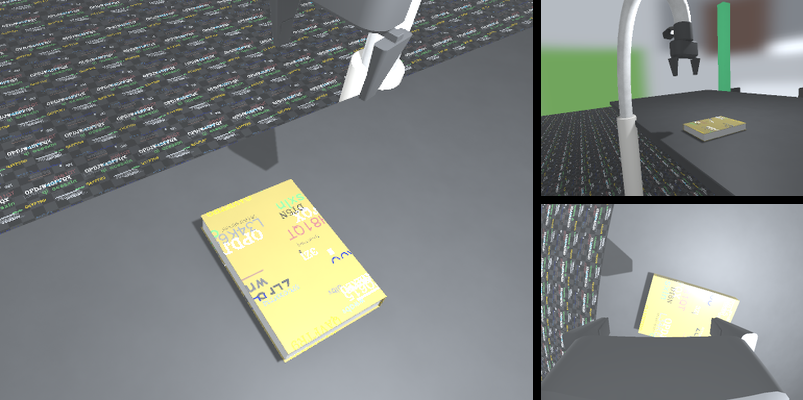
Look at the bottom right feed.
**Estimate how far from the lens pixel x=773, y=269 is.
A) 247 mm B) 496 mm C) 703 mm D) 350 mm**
D)

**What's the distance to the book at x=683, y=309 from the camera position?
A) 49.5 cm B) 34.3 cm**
B)

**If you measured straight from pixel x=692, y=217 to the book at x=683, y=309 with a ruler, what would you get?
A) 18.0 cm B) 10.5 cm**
A)

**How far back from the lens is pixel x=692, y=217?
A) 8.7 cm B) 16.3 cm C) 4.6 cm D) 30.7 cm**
D)

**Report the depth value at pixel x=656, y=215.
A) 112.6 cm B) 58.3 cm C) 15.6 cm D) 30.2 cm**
D)

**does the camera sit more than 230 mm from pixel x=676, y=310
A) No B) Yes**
B)

